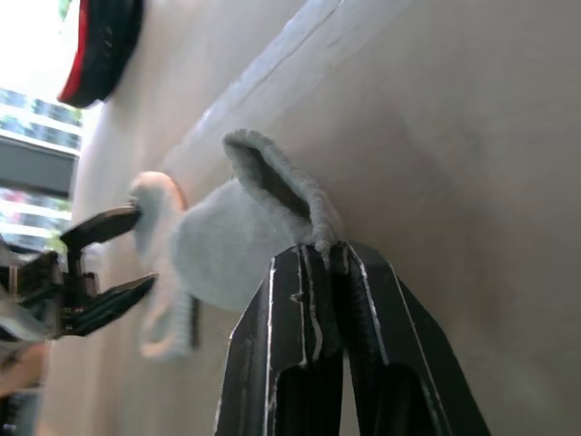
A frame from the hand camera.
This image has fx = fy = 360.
Are the camera and point 259,250 less than 0.062 meters apart?
no
Find the difference in distance from the camera, point 45,263 versus point 413,84. A rough figure will do. Reply in plain English.
Point 45,263 sits deeper in the scene than point 413,84, by 0.14 meters.
Estimate the true distance between point 204,115 and point 413,84. A rough figure will do. Reply in plain English.
The distance from point 204,115 to point 413,84 is 0.17 meters.
How much distance separates the camera from point 172,58? A rough figure will do. Reply in plain English.
The depth at point 172,58 is 0.33 meters.
If you measured from the camera, would point 281,292 or point 204,115 be closer? Reply in plain English.
Of point 281,292 and point 204,115, nearest the camera position is point 281,292.
Compute the depth of point 449,109 in camera coordinates. A rough figure will do. Reply in plain English.
The camera is separated from point 449,109 by 0.10 meters.
Length of the straight line joining point 45,263 and point 449,109? A rough figure will do. Reply in plain English.
The 3D distance between point 45,263 and point 449,109 comes to 0.28 meters.
